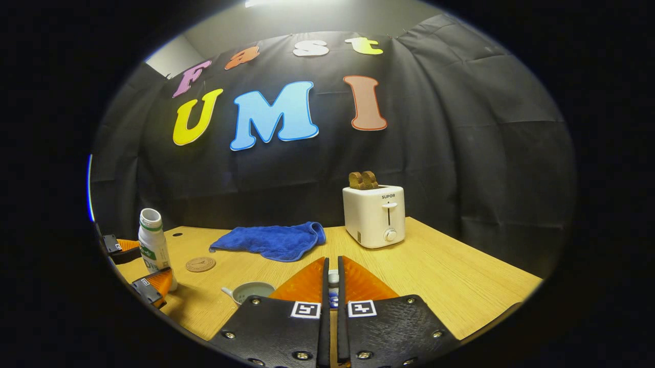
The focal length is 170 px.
I want to know how far the round coaster at (x=200, y=264) is from the camera. Use centimeters. Answer in JSON. -> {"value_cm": 31.0}
How far away does the spot at pixel (x=375, y=247) sit from the point where this was shot? Use centimeters. Answer in JSON. -> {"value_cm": 38.2}
Estimate the camera's range to the spot at pixel (x=263, y=189). Use centimeters. Answer in JSON. -> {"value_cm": 62.8}
The spot at pixel (x=381, y=141) — depth? Use centimeters. Answer in JSON. -> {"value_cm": 61.0}
Distance from the round coaster at (x=200, y=264) to the spot at pixel (x=346, y=214)? Use centimeters. Answer in JSON. -> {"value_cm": 48.9}
